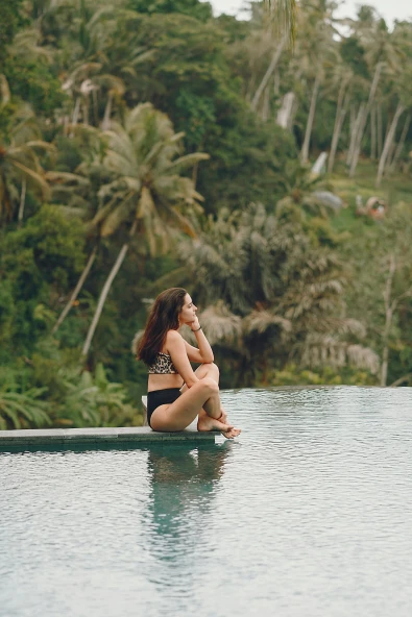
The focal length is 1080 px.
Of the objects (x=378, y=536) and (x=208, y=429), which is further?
(x=208, y=429)

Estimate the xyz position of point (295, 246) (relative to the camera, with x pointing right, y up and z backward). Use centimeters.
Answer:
(261, 181, -3144)

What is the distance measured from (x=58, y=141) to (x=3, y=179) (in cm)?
903

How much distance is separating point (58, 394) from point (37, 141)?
29.9 ft

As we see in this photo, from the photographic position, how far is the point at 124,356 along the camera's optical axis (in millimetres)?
39382

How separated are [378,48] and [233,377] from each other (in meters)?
38.8

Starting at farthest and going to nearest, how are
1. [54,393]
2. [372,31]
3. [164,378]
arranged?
[372,31]
[54,393]
[164,378]

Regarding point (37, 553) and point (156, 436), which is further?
point (156, 436)

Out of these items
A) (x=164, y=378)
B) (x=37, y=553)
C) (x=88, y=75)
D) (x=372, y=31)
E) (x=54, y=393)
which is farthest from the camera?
(x=372, y=31)

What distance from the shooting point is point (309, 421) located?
864cm

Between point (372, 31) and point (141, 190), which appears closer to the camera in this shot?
point (141, 190)

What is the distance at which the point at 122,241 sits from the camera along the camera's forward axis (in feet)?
126

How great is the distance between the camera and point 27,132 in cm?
3568

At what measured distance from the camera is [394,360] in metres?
39.5

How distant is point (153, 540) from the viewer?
201 inches

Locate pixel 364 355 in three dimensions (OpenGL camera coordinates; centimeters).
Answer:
(443, -133, -3023)

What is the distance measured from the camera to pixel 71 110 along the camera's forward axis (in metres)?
44.9

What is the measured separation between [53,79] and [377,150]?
147 feet

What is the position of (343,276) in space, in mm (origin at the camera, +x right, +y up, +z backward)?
(3985, 921, -31278)

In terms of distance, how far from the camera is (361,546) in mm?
5031

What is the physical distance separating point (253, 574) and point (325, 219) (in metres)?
47.5

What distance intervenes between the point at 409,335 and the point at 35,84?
53.2 ft

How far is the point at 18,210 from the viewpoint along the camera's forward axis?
3580 cm
